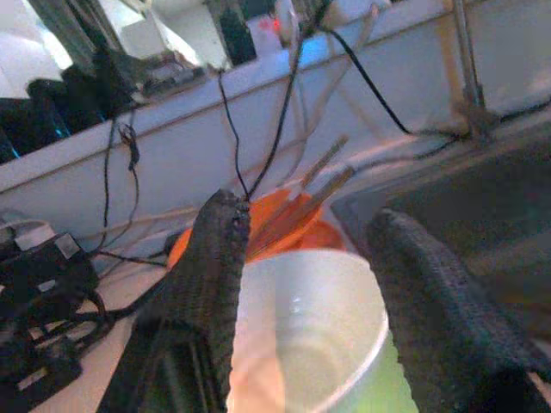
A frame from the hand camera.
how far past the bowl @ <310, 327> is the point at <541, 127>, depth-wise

25.6 cm

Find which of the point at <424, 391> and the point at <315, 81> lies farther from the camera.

The point at <315, 81>

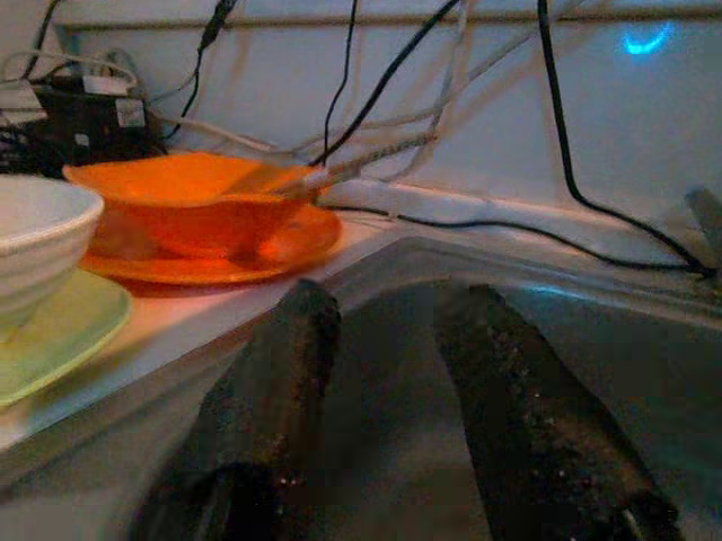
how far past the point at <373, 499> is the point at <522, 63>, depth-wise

5.0 cm

